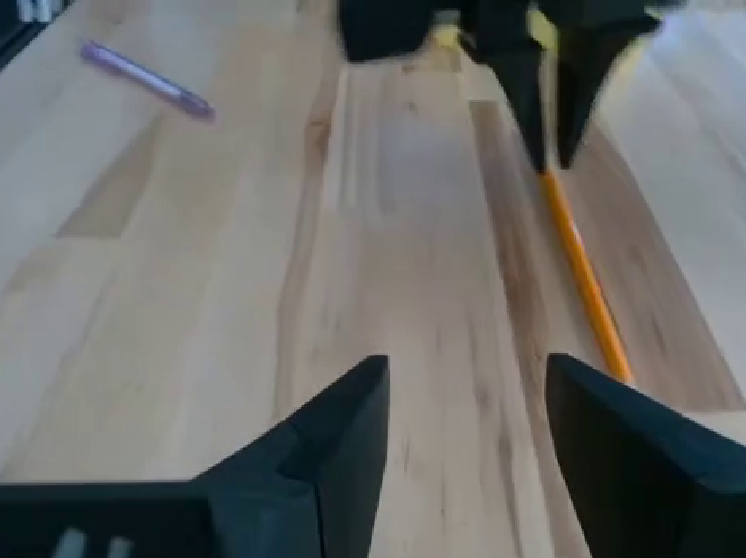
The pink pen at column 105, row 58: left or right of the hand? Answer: left
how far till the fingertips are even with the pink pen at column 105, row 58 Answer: 11.3 in
